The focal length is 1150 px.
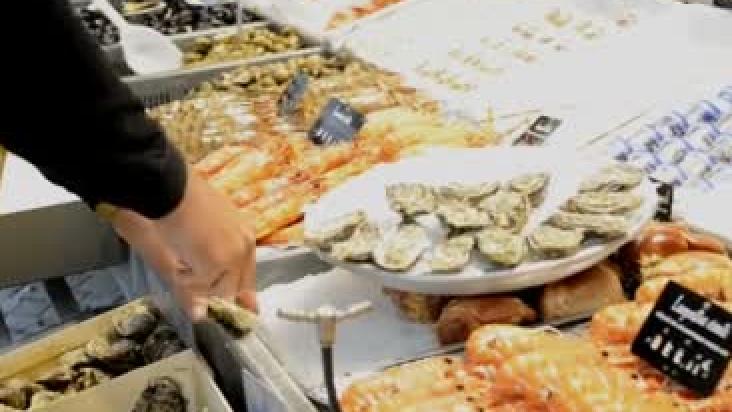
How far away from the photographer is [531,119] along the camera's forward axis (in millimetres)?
2639

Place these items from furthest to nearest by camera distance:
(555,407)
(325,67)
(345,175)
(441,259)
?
(325,67) → (345,175) → (441,259) → (555,407)

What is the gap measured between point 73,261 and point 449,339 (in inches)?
45.2

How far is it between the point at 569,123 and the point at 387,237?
84cm

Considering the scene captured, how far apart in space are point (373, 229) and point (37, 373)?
0.71m

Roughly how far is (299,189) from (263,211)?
0.11m

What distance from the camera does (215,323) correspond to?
1910 mm

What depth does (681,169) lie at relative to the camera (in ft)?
7.70

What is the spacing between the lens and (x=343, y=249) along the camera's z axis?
1888 mm

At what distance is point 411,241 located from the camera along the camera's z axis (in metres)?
1.86

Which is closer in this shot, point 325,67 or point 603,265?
point 603,265

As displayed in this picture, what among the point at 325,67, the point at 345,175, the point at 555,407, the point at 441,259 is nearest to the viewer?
the point at 555,407

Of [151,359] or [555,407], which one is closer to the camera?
[555,407]

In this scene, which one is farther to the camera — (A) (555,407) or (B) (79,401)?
(B) (79,401)

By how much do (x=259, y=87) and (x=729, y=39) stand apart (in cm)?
125

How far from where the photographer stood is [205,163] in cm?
264

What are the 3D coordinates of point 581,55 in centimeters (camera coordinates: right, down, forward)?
(56, -40, 302)

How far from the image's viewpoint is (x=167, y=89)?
3461 mm

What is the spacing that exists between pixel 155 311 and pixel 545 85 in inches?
48.0

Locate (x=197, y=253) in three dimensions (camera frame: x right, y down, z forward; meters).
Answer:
(-0.21, 0.06, 1.42)

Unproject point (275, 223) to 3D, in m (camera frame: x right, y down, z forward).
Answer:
(-0.18, 0.03, 2.29)

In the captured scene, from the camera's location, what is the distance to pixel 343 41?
351cm

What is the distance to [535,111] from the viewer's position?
272 cm
